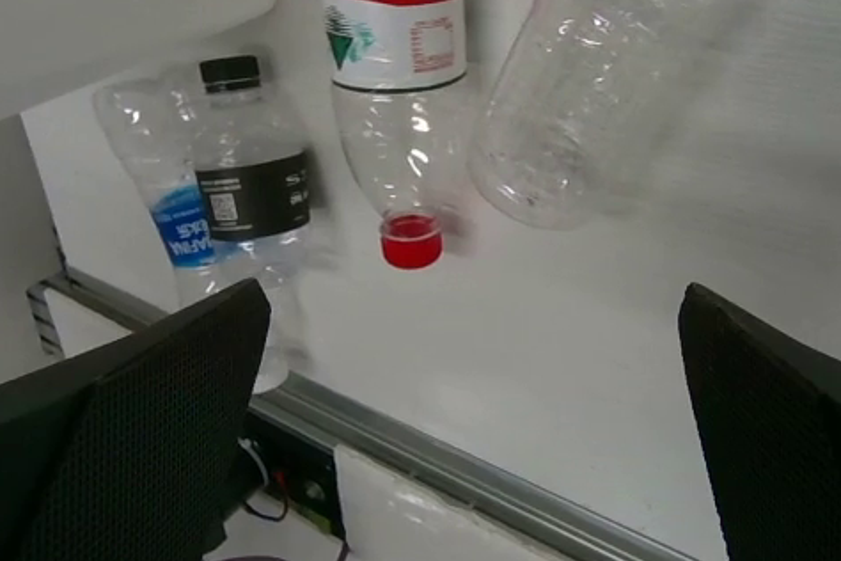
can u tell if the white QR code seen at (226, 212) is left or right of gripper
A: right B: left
B
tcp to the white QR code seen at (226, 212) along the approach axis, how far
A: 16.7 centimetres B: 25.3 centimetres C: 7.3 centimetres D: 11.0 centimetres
A
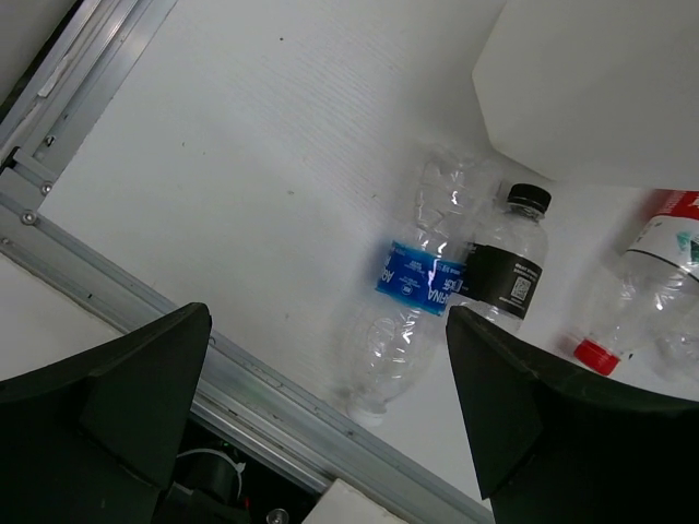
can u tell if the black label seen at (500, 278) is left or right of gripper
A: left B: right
B
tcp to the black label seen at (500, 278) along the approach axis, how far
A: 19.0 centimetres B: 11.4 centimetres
B
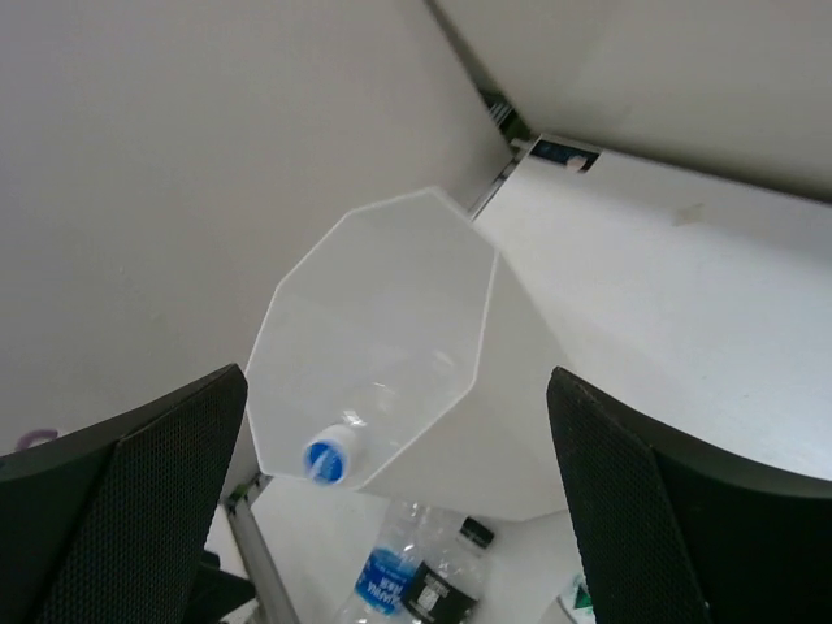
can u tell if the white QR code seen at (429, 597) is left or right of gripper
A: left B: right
B
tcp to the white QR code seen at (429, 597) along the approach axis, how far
1.4 centimetres
